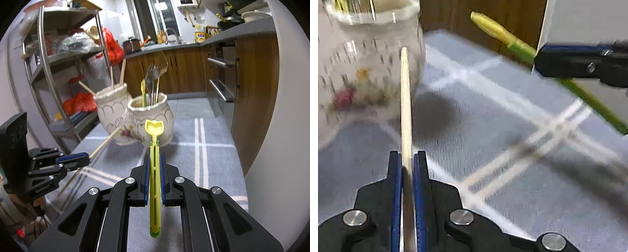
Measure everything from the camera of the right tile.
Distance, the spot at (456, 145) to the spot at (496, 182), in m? 0.049
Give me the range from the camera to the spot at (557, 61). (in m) 0.208
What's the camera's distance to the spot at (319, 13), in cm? 16.8
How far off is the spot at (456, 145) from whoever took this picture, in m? 0.255
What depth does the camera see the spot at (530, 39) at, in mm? 545
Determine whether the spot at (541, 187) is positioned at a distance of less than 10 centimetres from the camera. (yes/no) no
